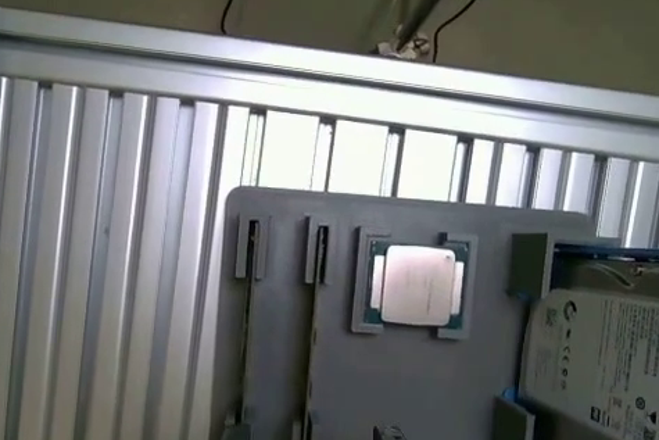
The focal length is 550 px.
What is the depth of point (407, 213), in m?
0.30
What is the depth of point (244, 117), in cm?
30.7
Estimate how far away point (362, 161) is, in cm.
30.9
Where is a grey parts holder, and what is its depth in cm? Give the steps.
Position in the image: (310, 379)
Opposite edges: (217, 359), (514, 380)
Span in the image = sqrt((514 - 217)^2 + (380 - 359)^2) = 298 px
Physical span ≈ 17.0 cm
Distance = focal length * physical span / span in the image = 550 * 17.0 / 298 = 31.4 cm
